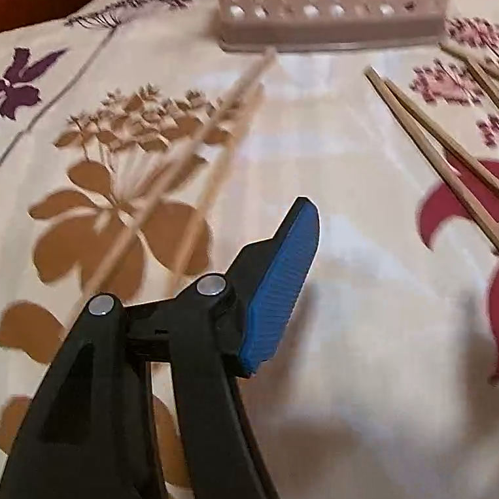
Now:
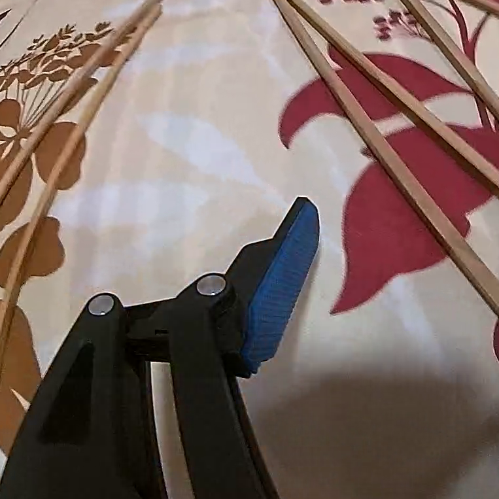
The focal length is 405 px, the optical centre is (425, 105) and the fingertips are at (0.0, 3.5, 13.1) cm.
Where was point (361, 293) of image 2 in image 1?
out of view
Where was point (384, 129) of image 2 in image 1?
out of view
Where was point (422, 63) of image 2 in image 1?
out of view
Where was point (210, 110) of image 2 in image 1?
[346, 207]
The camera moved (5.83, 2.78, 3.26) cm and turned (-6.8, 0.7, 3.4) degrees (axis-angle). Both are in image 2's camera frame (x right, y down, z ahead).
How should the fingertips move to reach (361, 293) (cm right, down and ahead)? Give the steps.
Match in image 1: out of view, so can't triangulate
Depth ≈ 11.8 cm
Right of the camera ≈ -2.1 cm
Down from the camera ≈ 6.0 cm
From the fingertips = (right, down, depth) - fingertips = (-2.1, 6.0, 11.8) - (0.0, 3.5, 13.1) = (-2.1, 2.5, -1.3) cm
Would the fingertips close on that exact spot? no
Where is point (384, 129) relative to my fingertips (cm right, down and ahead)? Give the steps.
Match in image 1: out of view, so can't triangulate
Depth ≈ 16.8 cm
Right of the camera = (x - centre x) * depth / focal length = (384 - 425) * 16.8 / 405 = -1.7 cm
Down from the camera = (y - centre y) * depth / focal length = (129 - 105) * 16.8 / 405 = 1.0 cm
From the fingertips = (right, down, depth) - fingertips = (-1.7, 1.0, 16.8) - (0.0, 3.5, 13.1) = (-1.7, -2.5, 3.7) cm
Would the fingertips close on that exact spot? no
